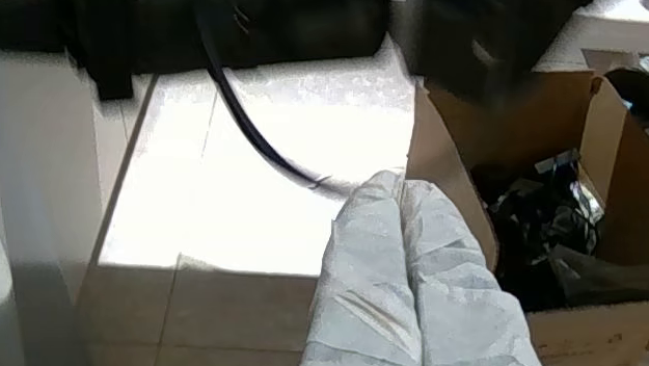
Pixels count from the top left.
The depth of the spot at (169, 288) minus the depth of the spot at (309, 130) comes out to -0.46 m.
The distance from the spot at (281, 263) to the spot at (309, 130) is 0.50 m.
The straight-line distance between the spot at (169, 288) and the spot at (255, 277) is 0.18 m.
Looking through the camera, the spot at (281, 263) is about 1.50 m away.
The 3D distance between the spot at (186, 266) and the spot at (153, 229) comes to 0.14 m.
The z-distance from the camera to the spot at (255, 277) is 1.45 m.
